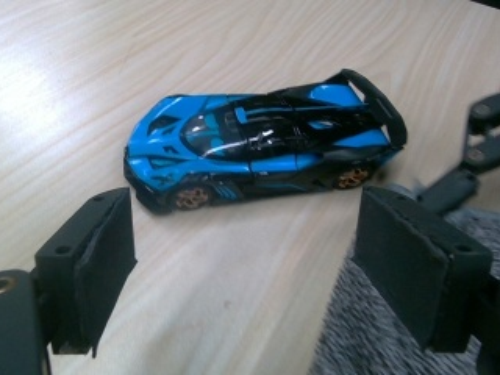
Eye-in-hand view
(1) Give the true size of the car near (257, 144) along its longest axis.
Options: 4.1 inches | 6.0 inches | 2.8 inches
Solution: 6.0 inches
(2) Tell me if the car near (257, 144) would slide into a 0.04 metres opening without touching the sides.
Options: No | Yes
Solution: No
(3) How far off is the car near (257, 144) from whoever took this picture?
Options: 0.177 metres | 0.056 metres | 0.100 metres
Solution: 0.177 metres
